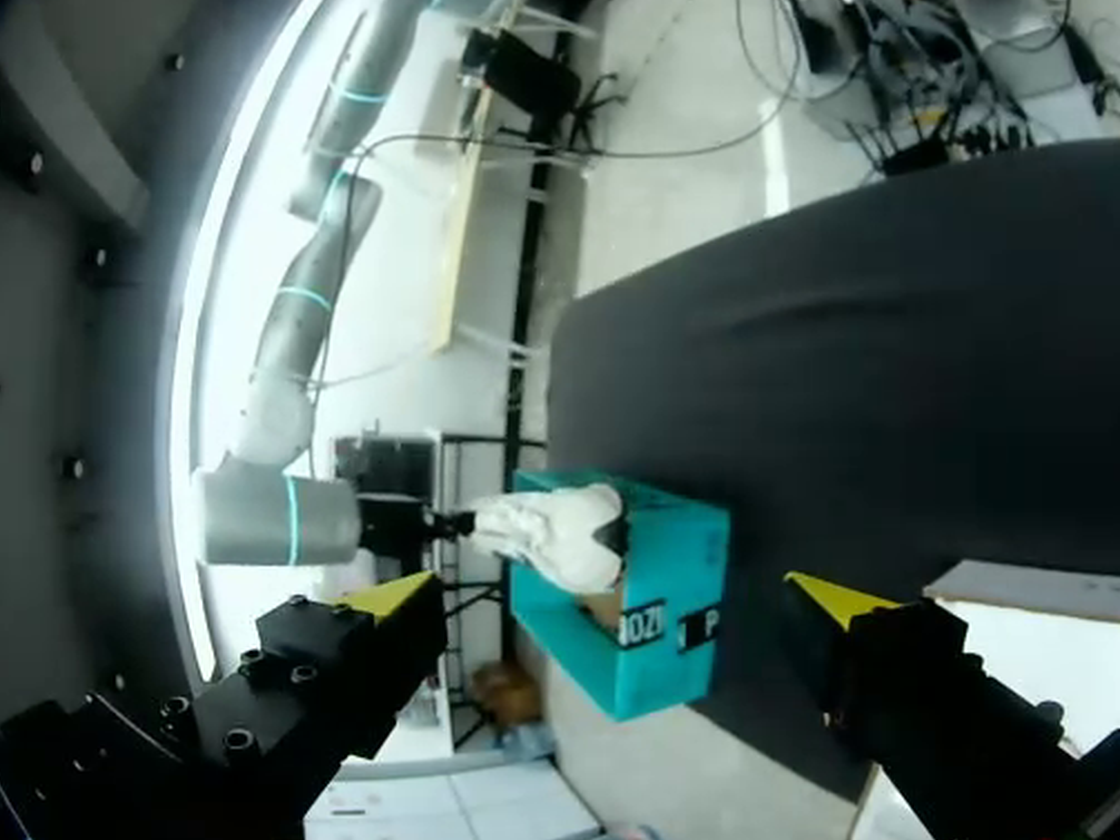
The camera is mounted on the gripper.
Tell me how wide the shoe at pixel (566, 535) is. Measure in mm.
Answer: 90 mm
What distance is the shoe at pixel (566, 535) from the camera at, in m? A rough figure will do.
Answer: 0.40 m
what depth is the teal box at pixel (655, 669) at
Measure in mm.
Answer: 530 mm
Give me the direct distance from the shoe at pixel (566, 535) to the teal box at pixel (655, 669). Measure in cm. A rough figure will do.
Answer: 27 cm
